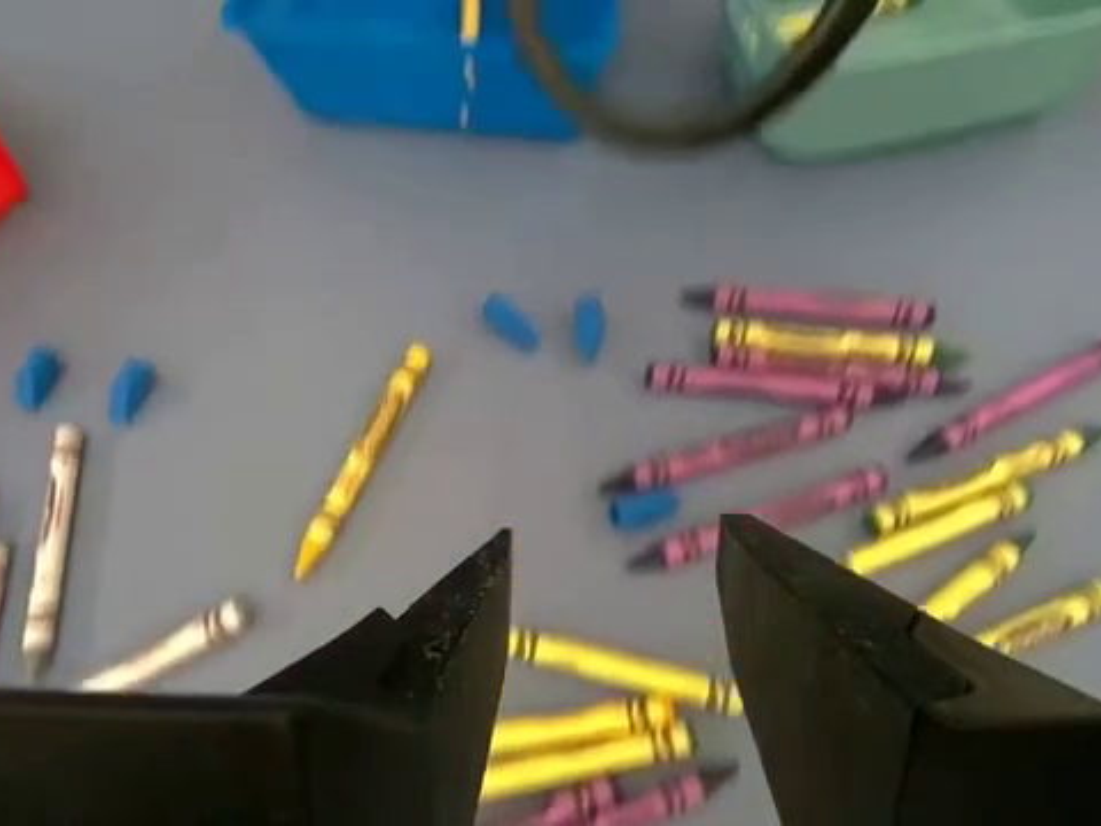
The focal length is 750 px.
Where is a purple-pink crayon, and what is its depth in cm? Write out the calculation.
Position in the image: (719, 455)
Opposite edges: (601, 488), (852, 416)
Size in the image = sqrt((852 - 601)^2 + (488 - 416)^2) = 261 px
True size ≈ 9.1 cm
Depth = focal length * true size / size in the image = 750 * 9.1 / 261 = 26.1 cm
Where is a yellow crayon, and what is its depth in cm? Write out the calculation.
Position in the image: (402, 386)
Opposite edges: (296, 579), (423, 347)
Size in the image = sqrt((423 - 296)^2 + (579 - 347)^2) = 264 px
True size ≈ 9.3 cm
Depth = focal length * true size / size in the image = 750 * 9.3 / 264 = 26.4 cm
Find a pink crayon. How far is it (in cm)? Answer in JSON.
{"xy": [1081, 368], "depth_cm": 26.0}
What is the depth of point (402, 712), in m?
0.054
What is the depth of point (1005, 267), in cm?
28.5
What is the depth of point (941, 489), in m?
0.245
